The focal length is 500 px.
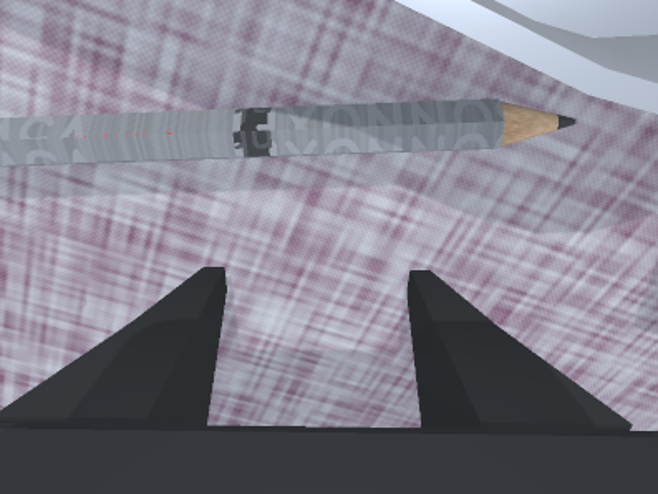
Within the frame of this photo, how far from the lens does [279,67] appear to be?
0.083 metres

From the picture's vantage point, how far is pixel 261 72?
8.3 cm

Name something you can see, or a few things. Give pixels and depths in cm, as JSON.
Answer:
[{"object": "pencil", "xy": [173, 136], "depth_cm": 8.1}]

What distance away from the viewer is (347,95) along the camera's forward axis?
86 millimetres

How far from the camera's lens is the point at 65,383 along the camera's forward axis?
2.56 inches

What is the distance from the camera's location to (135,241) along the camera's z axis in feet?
0.346

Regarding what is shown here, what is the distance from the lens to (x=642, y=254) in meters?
0.107

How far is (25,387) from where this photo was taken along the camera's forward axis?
0.442 feet

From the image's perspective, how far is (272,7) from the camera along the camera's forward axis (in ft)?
0.252
